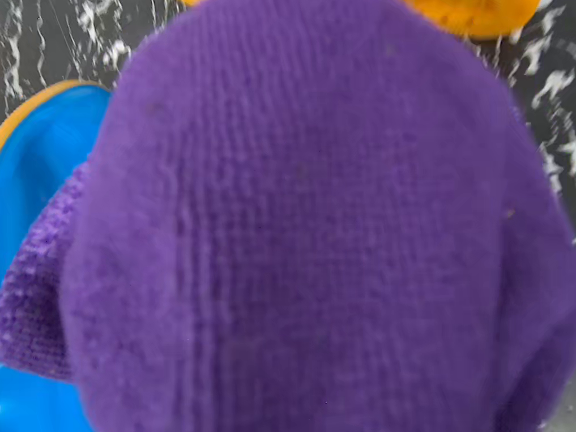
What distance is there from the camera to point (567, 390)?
0.652 ft

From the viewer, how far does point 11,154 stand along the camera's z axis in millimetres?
233

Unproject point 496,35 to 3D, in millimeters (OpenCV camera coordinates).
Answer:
(118, -95, 204)

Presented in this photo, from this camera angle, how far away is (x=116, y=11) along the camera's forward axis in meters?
0.32

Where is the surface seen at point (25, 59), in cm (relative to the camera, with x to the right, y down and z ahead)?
(-25.7, -14.5, 36.6)

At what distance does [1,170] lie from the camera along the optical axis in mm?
231

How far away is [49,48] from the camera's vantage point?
13.94 inches

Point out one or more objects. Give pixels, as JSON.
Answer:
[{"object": "purple cloth", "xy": [324, 247]}]

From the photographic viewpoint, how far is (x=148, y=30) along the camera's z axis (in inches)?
12.20

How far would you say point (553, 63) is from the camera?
0.658 ft

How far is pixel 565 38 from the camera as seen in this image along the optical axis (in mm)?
198
